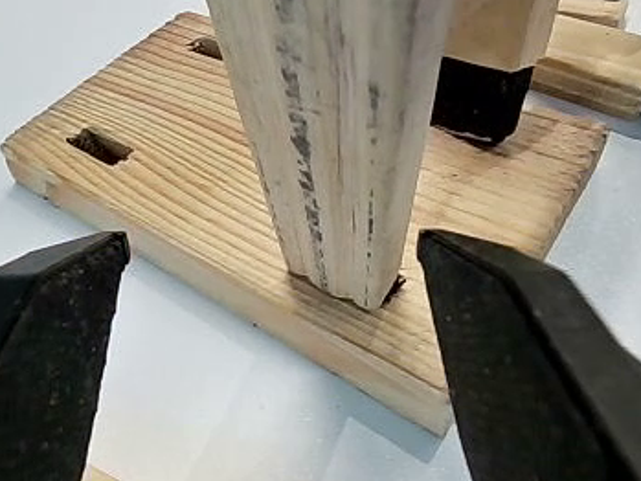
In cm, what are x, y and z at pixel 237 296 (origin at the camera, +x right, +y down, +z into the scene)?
(-2.8, 1.9, 18.7)

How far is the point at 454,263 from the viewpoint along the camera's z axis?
8.9cm

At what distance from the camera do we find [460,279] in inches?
3.41

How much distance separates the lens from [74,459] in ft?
0.254

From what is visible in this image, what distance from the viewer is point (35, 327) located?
0.217 feet

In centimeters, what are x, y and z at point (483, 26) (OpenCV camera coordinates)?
(5.6, -7.5, 19.8)

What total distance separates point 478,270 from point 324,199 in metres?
0.047

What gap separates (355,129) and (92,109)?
0.613 feet

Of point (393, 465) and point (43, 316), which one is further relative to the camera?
point (393, 465)

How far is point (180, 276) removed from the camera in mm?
204

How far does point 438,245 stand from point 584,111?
205 millimetres

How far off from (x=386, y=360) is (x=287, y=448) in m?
0.043

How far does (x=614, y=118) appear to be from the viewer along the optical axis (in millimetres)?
262

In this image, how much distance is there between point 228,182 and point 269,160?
0.089m

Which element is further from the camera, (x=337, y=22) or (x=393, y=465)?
(x=393, y=465)

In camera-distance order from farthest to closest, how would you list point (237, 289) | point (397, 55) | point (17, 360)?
point (237, 289) > point (397, 55) > point (17, 360)

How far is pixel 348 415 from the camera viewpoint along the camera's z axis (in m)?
0.172

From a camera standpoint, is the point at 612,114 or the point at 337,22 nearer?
the point at 337,22

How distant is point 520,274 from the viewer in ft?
0.249

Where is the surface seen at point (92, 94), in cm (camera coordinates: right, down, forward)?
(-10.8, -6.9, 25.0)

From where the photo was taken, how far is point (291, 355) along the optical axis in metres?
0.186

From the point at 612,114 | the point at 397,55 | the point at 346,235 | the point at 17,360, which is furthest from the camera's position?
the point at 612,114

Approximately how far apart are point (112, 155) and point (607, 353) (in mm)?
213
